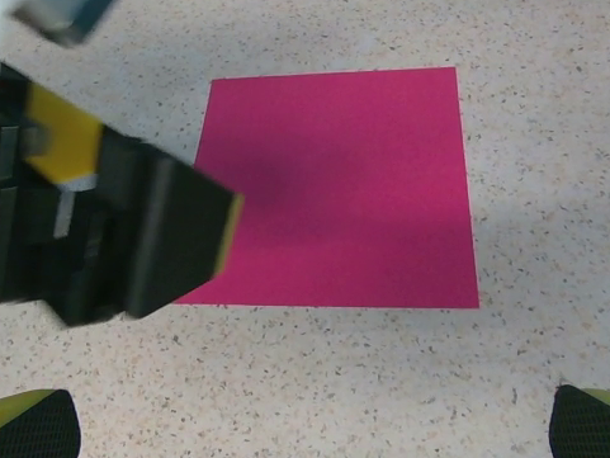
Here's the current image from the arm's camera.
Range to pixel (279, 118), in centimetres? Pixel (279, 118) sits about 37.3 centimetres away.
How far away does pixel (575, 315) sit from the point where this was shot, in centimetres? It's roughly 27.1 centimetres from the lens.
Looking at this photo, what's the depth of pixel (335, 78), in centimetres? The depth is 38.5 centimetres.
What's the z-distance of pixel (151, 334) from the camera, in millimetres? That's 302 millimetres.
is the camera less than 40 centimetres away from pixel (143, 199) Yes.
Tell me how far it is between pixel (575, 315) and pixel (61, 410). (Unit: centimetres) ~26.5 centimetres
